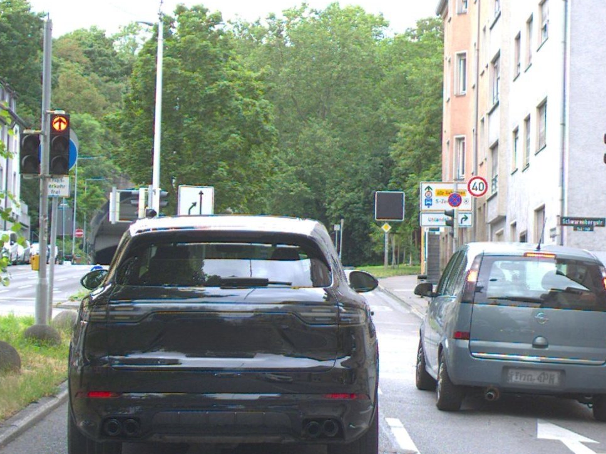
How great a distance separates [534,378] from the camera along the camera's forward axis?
1918 cm

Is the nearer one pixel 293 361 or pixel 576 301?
pixel 293 361

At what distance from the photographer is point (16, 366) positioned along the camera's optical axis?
2042 centimetres

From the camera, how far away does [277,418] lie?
503 inches

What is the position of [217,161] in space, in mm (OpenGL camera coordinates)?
(-2973, 2256, -74555)

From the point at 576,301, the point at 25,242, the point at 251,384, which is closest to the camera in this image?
the point at 251,384

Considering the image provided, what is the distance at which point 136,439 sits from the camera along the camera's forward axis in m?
13.2

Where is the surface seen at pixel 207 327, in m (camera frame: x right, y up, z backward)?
(-0.57, -0.60, -12.82)

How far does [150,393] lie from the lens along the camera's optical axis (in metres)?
12.9

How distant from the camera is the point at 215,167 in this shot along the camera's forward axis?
74591 millimetres

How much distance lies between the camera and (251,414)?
41.6 feet

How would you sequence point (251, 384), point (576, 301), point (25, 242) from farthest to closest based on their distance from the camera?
point (25, 242) → point (576, 301) → point (251, 384)

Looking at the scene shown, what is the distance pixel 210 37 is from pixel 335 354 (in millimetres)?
62230

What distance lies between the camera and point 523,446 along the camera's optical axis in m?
16.5

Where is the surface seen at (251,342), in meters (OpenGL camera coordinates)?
(-0.31, -0.69, -12.84)

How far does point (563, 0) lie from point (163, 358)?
144ft

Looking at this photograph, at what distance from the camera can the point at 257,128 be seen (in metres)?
75.0

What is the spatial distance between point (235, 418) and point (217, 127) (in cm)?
6159

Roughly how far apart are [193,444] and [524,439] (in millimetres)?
4710

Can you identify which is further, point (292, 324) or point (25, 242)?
point (25, 242)

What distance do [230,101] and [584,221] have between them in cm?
2822

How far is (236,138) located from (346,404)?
61799mm
